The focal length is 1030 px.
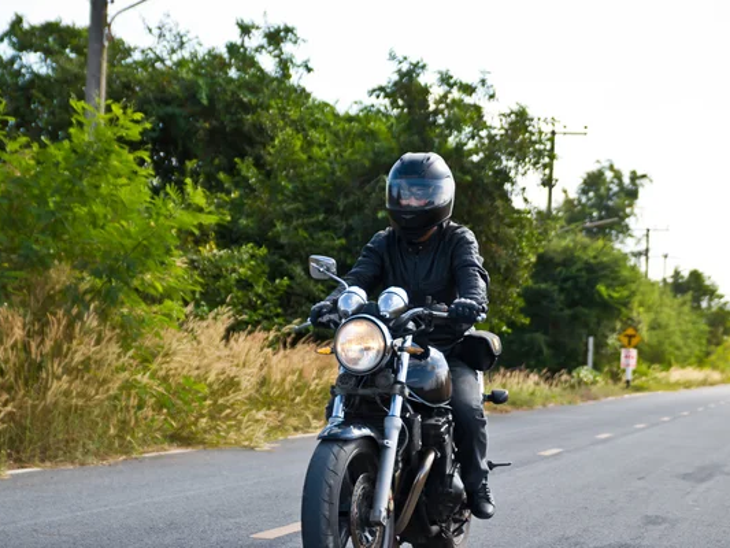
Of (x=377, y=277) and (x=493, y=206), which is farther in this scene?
(x=493, y=206)

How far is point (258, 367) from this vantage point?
46.1ft

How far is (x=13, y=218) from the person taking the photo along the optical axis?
423 inches

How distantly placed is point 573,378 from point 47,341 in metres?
27.5

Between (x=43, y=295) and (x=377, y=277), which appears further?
(x=43, y=295)

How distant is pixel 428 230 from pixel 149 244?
6187mm

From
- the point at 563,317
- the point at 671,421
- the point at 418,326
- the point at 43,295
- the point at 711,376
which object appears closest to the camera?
the point at 418,326

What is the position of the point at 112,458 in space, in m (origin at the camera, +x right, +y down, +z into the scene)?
(-2.47, 1.81, 10.15)

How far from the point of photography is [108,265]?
36.4 feet

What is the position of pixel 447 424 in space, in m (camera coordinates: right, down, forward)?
(0.41, 0.74, 5.11)

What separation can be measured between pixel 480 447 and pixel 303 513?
52.9 inches

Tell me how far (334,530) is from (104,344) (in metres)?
6.97

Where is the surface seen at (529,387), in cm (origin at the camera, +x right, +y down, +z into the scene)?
(415, 285, 2603)

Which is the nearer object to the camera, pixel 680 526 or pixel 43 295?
pixel 680 526

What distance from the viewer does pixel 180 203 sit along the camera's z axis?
1188 centimetres

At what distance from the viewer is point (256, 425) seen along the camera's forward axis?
12.5 meters

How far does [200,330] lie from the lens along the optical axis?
44.4ft

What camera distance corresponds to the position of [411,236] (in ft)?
18.3

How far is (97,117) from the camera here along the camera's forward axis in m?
11.2

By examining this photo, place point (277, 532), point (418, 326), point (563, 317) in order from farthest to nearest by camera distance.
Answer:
point (563, 317)
point (277, 532)
point (418, 326)

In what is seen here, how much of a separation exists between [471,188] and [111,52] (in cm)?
1383

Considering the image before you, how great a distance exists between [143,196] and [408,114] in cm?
1088

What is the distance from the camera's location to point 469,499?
5.44 m
